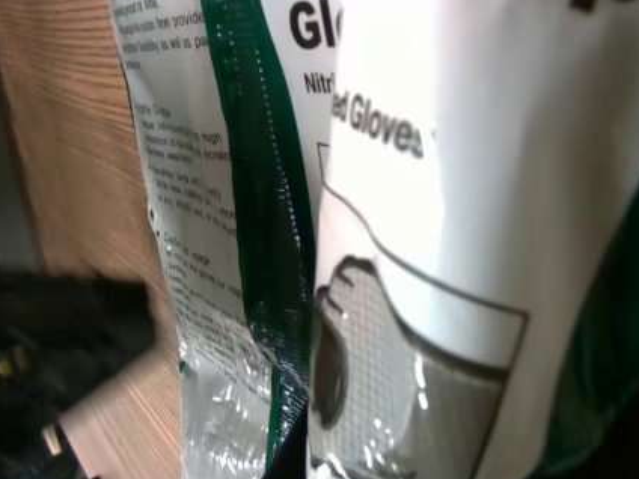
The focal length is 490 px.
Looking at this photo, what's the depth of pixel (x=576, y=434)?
roughly 5.2 centimeters
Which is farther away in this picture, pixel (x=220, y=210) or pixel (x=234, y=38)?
pixel (x=220, y=210)
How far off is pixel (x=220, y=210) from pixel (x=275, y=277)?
roughly 2.0 centimeters
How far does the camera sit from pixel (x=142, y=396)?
roughly 24.3 centimeters
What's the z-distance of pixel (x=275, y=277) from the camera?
roughly 9.8 centimeters
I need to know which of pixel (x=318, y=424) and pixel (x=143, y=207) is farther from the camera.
pixel (x=143, y=207)
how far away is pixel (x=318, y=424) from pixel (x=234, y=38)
roughly 6.1 centimeters
